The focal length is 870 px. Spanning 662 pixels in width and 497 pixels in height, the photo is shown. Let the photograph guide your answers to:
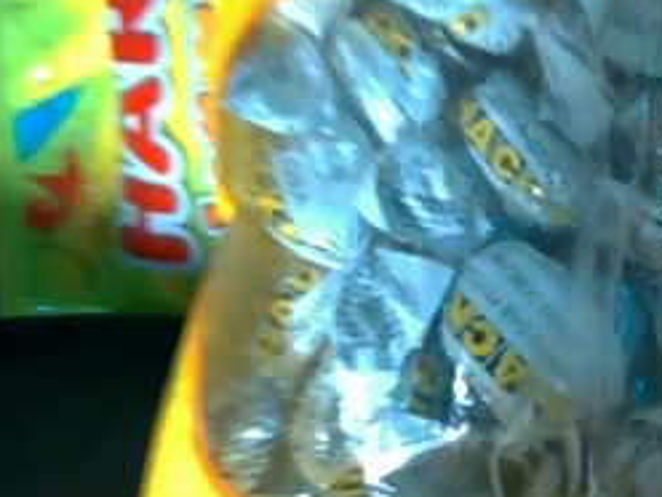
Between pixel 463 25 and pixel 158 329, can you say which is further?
pixel 158 329

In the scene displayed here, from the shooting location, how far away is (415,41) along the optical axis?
110 millimetres

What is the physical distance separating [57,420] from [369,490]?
0.280 feet

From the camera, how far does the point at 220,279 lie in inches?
4.64

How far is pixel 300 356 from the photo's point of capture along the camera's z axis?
0.359ft

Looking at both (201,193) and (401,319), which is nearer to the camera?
(401,319)

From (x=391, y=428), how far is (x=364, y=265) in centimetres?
2.0

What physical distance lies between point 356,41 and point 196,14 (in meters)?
0.060

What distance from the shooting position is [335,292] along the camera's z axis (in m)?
0.109

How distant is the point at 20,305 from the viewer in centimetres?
20.6

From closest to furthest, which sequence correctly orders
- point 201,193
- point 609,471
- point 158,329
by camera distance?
point 609,471 < point 201,193 < point 158,329

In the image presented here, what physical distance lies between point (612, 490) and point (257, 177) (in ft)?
0.195

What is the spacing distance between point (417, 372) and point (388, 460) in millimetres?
11

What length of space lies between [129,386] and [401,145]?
0.092 metres

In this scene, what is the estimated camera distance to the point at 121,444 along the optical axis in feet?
0.511

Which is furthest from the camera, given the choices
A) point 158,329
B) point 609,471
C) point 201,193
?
point 158,329

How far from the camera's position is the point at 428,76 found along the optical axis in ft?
0.358

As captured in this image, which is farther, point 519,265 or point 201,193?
point 201,193

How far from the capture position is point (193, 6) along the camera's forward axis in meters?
0.165

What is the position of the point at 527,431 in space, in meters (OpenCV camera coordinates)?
(0.023, 0.021, 0.097)

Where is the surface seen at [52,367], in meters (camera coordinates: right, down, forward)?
(-0.056, 0.025, 0.192)

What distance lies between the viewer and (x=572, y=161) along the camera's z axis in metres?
0.102

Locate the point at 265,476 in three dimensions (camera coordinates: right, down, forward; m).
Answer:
(-0.007, 0.027, 0.106)
